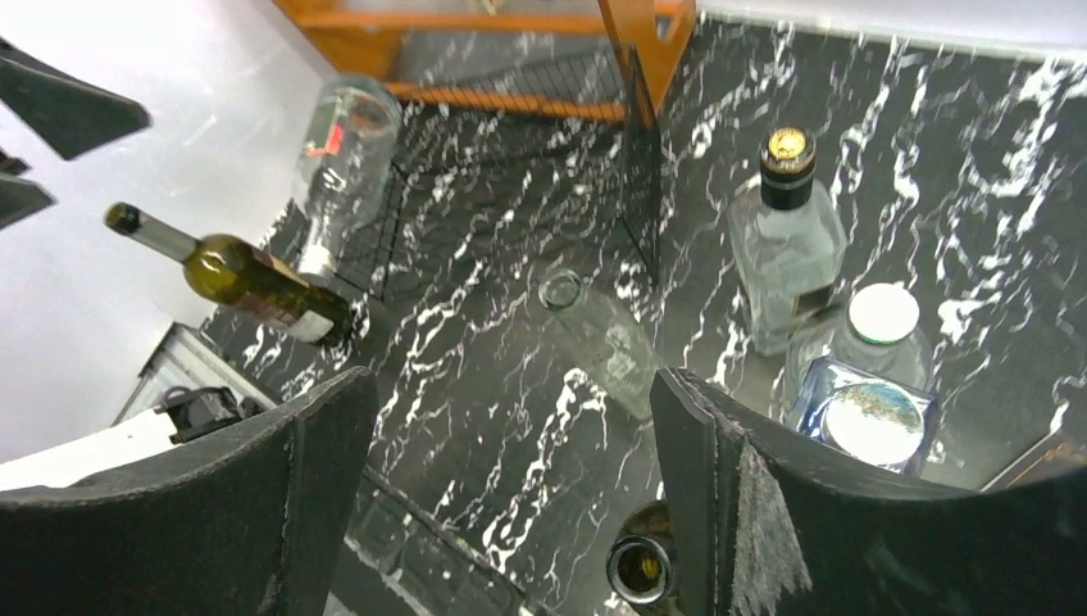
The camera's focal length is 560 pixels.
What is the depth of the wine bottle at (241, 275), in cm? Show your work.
Physical span ≈ 28.8 cm
Opposite edges: (106, 216), (350, 324)
Span in pixels = √((350 - 106)² + (324 - 216)²) = 267 px
Depth = focal length × physical span / span in pixels = 560 × 28.8 / 267 = 60.4 cm
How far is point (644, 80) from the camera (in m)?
0.59
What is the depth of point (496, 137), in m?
0.77
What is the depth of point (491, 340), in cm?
65.2
